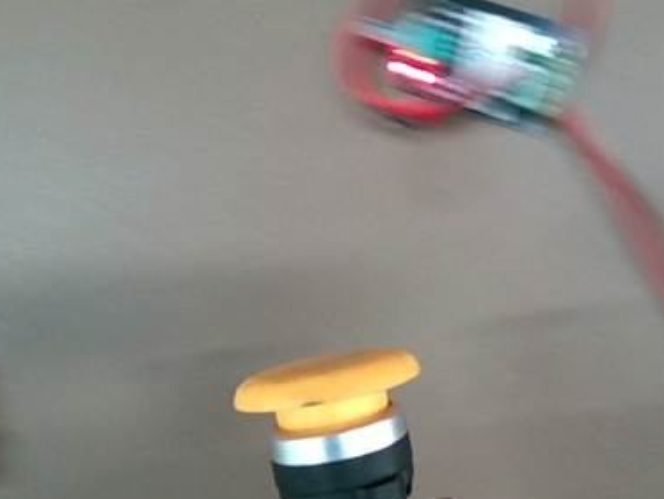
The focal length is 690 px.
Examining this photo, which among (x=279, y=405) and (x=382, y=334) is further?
(x=382, y=334)

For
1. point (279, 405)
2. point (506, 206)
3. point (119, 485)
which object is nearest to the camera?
point (279, 405)

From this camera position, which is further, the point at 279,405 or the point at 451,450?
the point at 451,450

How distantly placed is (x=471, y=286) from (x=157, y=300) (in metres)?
0.109

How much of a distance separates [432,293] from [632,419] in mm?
85

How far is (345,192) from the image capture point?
0.778ft

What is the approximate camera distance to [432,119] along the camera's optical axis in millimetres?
230

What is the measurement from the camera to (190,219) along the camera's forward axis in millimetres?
244

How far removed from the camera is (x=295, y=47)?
0.775 ft

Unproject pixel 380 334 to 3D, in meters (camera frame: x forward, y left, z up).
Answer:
(0.239, -0.017, -0.030)

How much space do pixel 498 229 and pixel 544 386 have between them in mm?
57

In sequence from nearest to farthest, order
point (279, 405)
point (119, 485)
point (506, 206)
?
point (279, 405), point (506, 206), point (119, 485)

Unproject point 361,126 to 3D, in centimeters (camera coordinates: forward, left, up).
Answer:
(23.5, -1.0, 4.1)

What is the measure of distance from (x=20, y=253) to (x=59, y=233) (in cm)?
1.6

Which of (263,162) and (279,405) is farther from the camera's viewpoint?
(263,162)

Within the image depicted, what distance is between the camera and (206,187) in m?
0.242

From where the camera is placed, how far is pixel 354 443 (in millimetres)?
128

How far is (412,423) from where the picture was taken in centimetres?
23.9

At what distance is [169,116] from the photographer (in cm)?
24.2

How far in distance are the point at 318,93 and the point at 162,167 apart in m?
0.059

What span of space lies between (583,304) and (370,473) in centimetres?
13.1

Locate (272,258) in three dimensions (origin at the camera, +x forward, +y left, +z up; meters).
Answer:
(0.241, 0.020, -0.003)

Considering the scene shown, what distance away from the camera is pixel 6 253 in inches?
9.92
